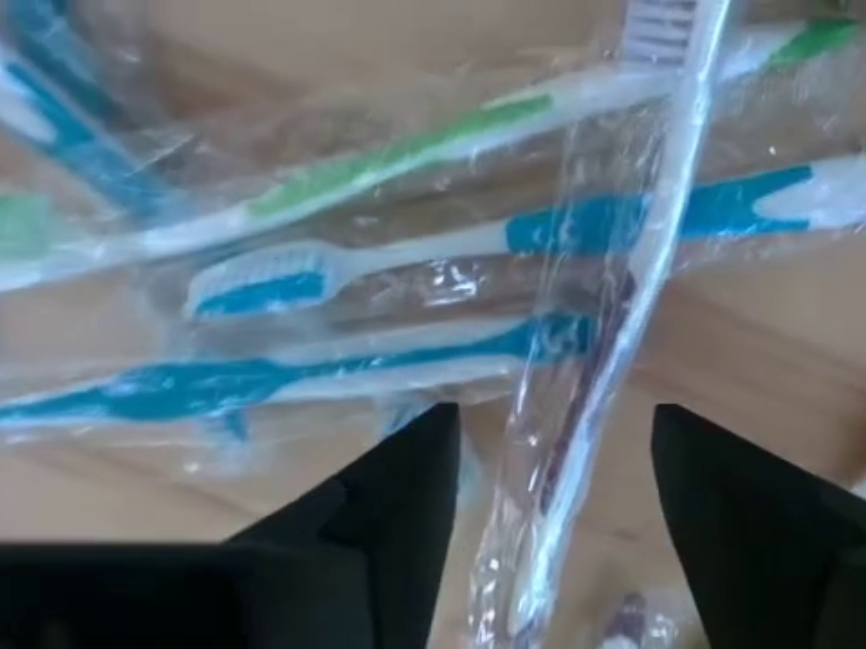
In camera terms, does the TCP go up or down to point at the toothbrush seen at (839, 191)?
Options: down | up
up
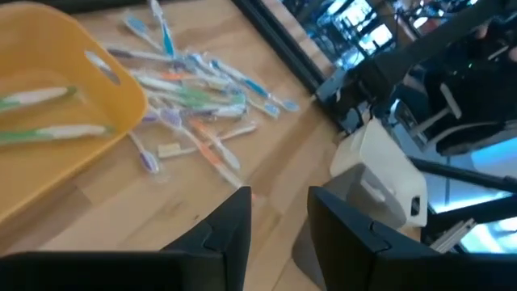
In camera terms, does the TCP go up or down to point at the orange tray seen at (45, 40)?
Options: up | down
up
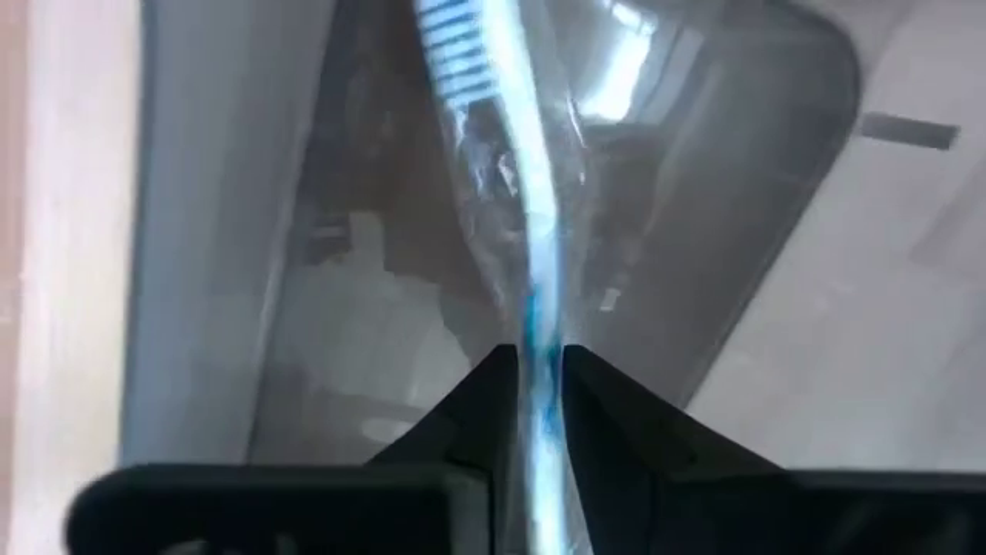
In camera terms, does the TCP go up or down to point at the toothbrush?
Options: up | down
up
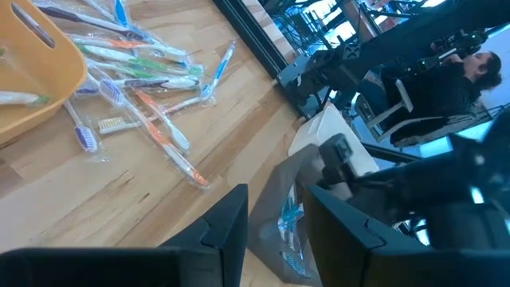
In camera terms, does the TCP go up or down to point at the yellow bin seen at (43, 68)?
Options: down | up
up
